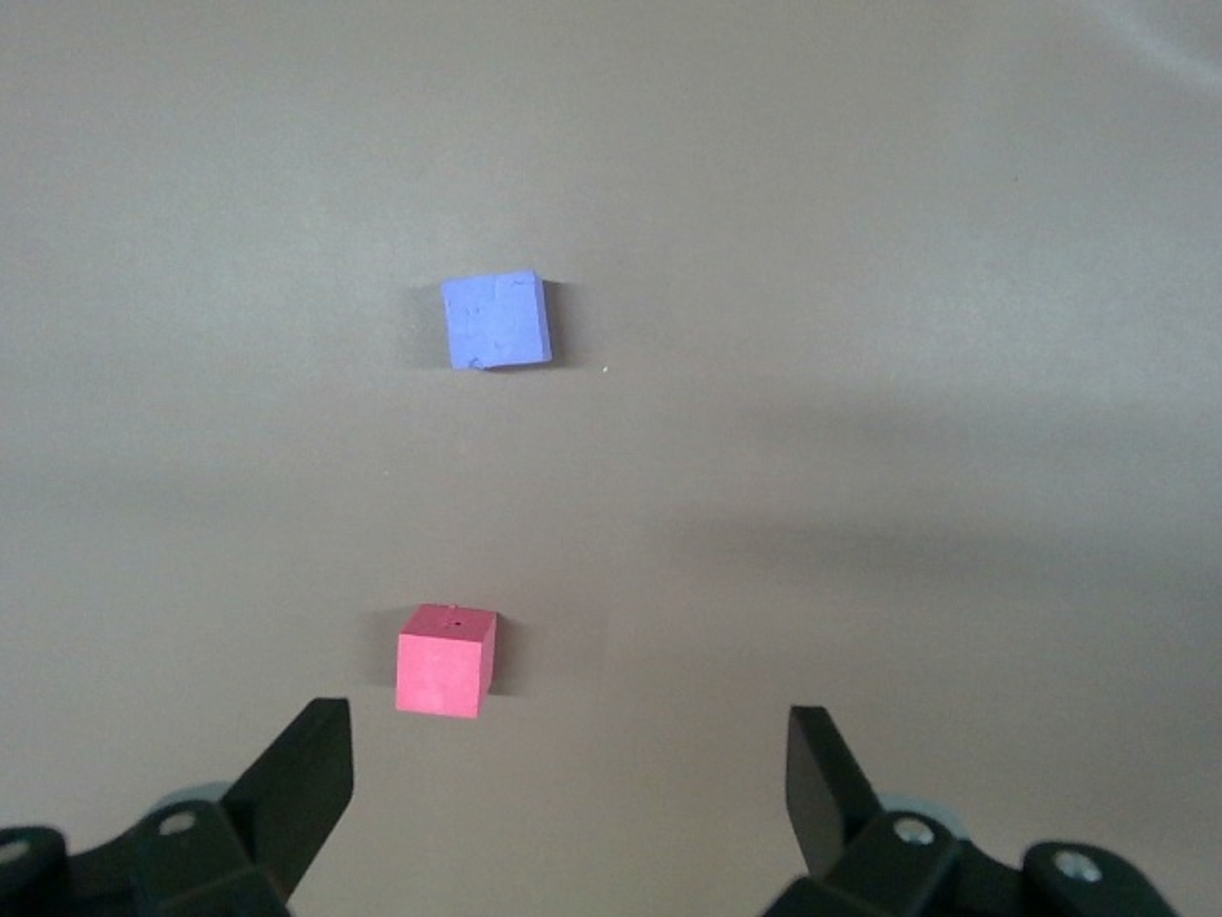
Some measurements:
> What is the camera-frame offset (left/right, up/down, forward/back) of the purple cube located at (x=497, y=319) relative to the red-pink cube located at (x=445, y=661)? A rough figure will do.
4 cm to the right, 24 cm up, 4 cm back
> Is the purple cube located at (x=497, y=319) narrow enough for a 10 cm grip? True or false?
true
